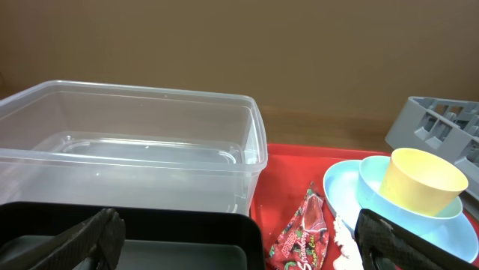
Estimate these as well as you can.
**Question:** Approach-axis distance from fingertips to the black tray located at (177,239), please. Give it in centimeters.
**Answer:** 11.6 cm.

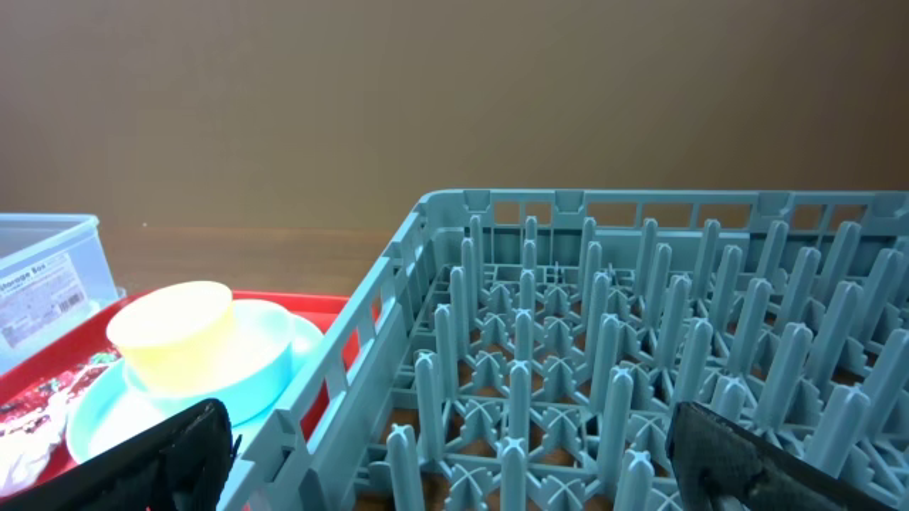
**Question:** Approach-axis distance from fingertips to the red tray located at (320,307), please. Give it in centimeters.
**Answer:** 33.1 cm.

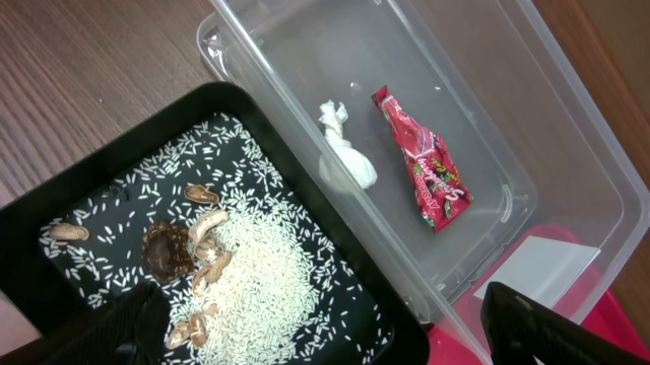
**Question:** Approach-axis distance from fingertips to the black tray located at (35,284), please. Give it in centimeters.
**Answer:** 9.0 cm.

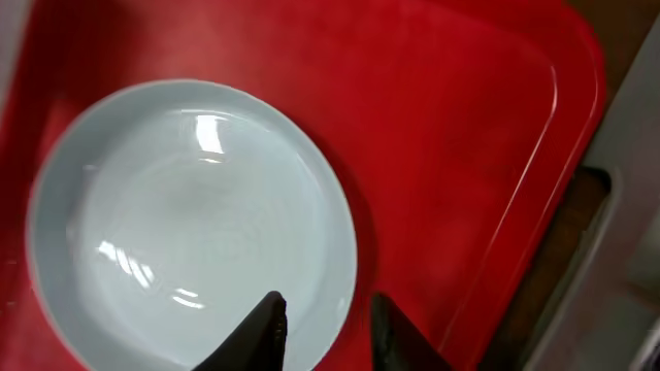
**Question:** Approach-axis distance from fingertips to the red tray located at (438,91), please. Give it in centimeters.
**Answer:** 11.5 cm.

